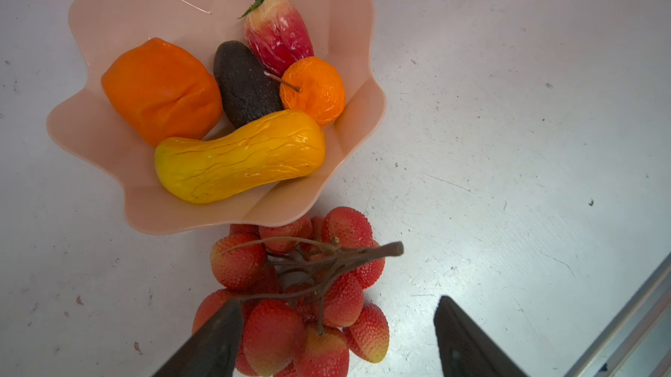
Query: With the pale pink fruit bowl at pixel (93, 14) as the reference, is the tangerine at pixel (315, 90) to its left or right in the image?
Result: Right
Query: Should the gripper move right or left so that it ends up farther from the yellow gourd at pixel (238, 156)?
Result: Right
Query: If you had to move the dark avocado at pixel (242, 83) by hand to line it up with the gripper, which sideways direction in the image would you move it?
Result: Right
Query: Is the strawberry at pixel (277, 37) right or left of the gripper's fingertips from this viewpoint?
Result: Left
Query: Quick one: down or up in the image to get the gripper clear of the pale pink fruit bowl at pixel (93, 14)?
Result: Down
